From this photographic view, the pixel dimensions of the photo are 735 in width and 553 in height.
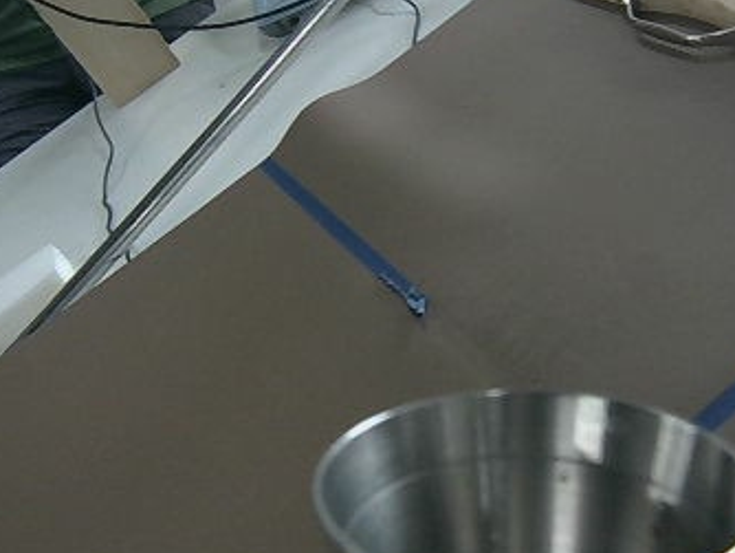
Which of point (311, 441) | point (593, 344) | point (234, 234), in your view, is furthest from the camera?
point (234, 234)

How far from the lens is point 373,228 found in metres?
0.572

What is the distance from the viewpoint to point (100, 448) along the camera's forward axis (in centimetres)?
53.7

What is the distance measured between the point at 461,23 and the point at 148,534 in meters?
0.436

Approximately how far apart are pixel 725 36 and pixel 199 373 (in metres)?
0.332

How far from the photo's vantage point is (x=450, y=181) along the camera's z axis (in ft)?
1.875

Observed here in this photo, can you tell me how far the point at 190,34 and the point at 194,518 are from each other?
0.986m

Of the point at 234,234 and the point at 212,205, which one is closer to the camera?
the point at 234,234

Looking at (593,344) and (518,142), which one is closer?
(593,344)

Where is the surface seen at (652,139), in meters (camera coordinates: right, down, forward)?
(0.143, -0.069, 0.505)

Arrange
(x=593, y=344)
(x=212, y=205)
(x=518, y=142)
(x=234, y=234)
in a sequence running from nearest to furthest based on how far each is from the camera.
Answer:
(x=593, y=344), (x=518, y=142), (x=234, y=234), (x=212, y=205)

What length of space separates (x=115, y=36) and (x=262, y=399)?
0.790 m

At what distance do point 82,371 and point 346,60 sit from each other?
0.421 metres

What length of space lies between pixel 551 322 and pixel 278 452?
0.442 ft

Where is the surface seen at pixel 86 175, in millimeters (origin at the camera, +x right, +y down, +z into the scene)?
(-305, -111, 1145)

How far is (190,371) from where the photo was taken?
55.3cm

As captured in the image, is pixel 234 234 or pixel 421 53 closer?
pixel 234 234

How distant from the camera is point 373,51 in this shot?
898 mm

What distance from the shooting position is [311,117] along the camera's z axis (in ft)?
2.409

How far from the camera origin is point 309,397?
0.482 metres

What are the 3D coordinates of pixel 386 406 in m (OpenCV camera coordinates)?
(0.008, 0.057, 0.450)

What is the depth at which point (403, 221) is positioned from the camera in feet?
1.845

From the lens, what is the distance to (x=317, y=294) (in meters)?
0.548
